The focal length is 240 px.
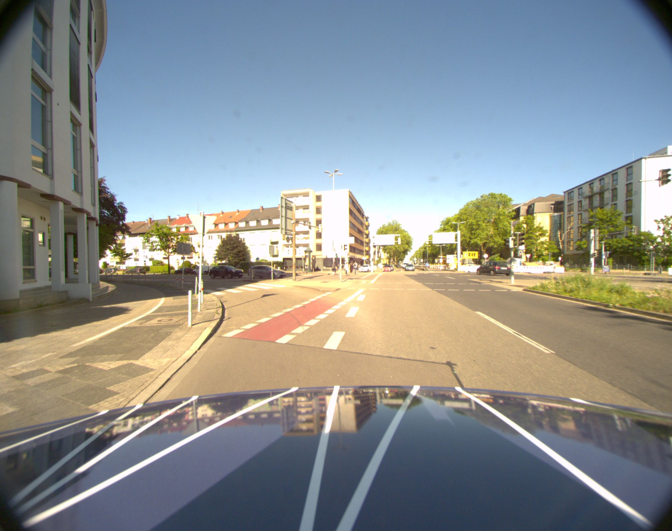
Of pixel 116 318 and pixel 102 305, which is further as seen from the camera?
pixel 102 305

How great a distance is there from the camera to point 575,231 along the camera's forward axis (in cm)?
5250

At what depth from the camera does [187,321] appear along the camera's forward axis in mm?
6784

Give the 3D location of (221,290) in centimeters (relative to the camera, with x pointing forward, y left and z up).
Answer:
(1621, 794, -153)

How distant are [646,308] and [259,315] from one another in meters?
11.0

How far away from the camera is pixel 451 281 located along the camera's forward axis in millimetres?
19998

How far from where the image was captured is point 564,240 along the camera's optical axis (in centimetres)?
5604

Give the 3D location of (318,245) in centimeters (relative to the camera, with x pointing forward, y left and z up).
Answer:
(5571, 445, 528)

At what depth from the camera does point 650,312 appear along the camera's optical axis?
19.7 feet

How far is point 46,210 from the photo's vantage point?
10714 mm

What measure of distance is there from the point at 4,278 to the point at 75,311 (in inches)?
112

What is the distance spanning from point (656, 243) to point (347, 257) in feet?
149

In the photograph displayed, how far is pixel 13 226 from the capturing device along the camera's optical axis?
7.02 m

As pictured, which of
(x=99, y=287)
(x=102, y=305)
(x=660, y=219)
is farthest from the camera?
(x=660, y=219)

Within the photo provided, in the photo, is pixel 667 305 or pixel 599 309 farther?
pixel 599 309

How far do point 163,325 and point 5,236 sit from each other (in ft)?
18.5

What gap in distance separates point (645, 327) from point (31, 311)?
1717cm

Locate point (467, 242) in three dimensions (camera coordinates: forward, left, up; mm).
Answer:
(74284, -41069, 8242)

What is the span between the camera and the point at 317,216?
5422 centimetres

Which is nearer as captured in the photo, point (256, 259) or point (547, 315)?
point (547, 315)

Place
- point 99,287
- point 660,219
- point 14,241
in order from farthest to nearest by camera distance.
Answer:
point 660,219 > point 99,287 > point 14,241

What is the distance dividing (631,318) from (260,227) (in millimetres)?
56293

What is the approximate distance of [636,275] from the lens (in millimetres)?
35409
